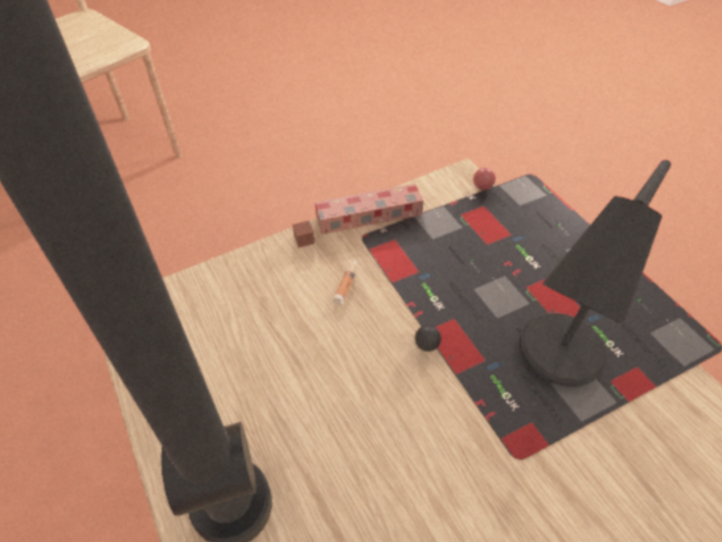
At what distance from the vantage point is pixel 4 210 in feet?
6.218

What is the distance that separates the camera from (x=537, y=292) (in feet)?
2.863

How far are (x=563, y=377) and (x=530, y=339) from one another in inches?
2.81

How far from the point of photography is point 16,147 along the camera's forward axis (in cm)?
24.8

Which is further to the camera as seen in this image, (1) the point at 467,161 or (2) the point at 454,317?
(1) the point at 467,161

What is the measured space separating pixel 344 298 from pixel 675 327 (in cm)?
51.2

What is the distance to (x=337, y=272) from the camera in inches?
35.45

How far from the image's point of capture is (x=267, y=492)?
0.638 m

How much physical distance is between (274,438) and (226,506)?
14.6cm

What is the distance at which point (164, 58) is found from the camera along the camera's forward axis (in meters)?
2.582

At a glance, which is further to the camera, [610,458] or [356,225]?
[356,225]

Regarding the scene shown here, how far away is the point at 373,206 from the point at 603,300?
0.575m

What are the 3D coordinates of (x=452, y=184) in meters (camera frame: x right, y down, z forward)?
(0.179, -0.170, 1.045)

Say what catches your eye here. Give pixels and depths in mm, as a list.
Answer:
- ball [427, 339]: 772 mm
- box [369, 208]: 945 mm

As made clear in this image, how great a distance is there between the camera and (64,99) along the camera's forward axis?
0.250 metres

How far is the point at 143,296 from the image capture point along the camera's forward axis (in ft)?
1.123

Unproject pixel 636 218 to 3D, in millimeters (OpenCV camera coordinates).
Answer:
(214, -41, 418)

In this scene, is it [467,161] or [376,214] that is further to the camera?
[467,161]
